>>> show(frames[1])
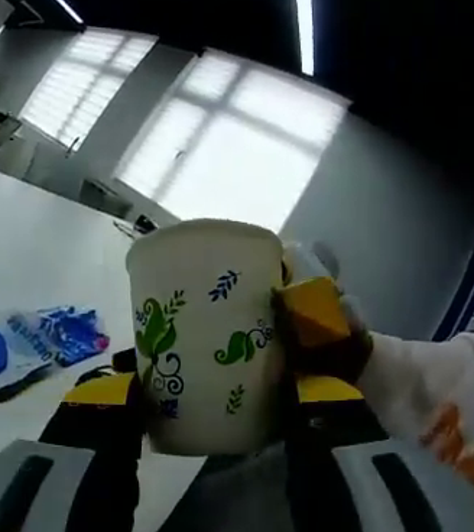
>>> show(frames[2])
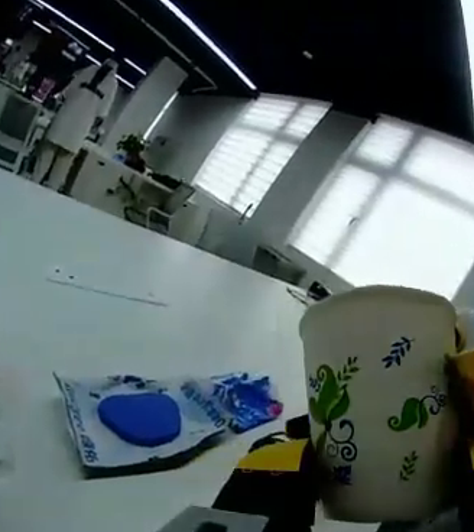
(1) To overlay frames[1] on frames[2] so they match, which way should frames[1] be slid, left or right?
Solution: right
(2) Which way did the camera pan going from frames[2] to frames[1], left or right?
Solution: right
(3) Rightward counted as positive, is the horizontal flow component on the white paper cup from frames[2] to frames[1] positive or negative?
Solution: negative
